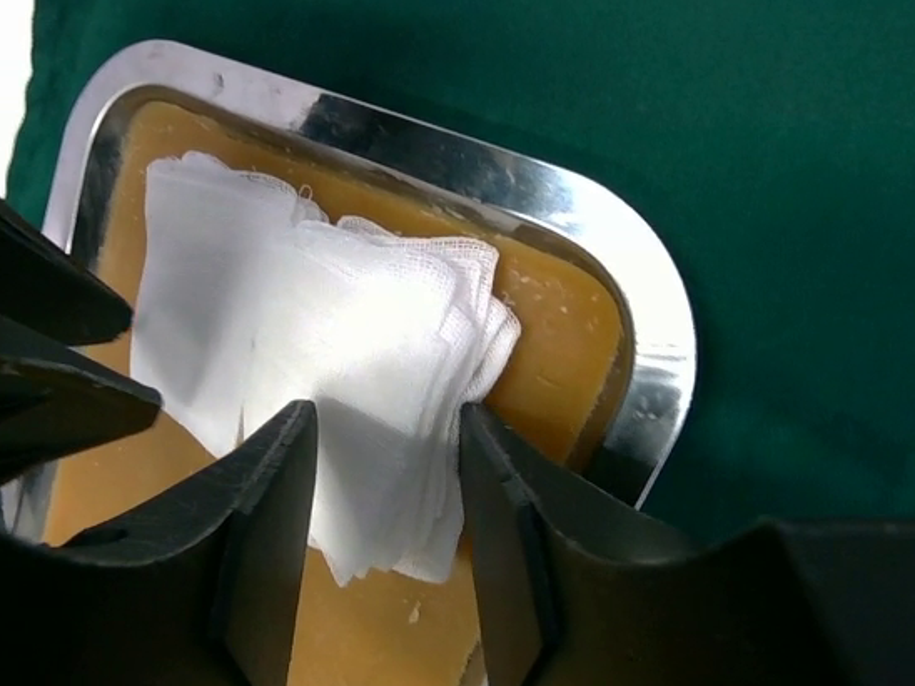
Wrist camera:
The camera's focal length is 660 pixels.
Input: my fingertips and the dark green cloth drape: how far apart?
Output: 98 mm
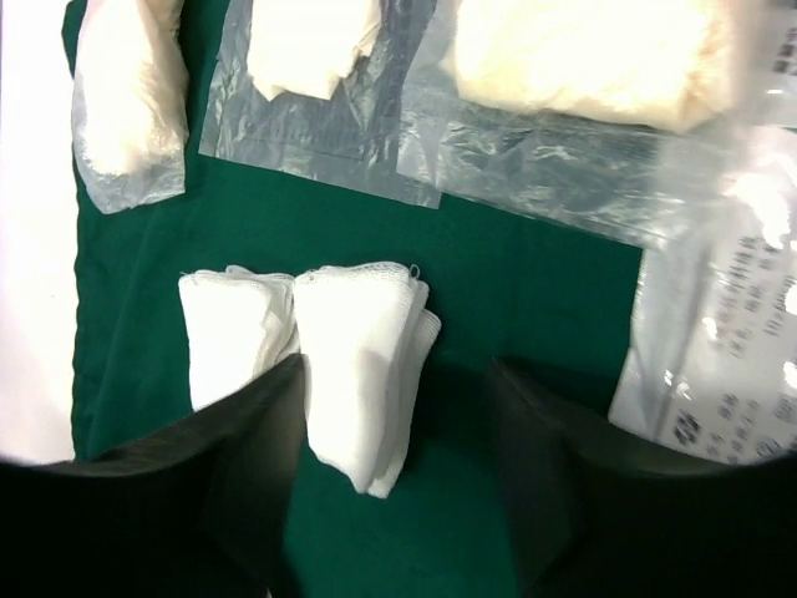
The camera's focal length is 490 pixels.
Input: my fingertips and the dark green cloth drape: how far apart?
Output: 50 mm
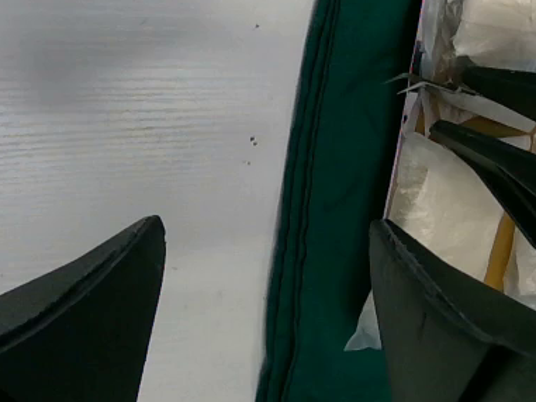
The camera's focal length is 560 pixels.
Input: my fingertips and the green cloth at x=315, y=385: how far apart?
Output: 204 mm
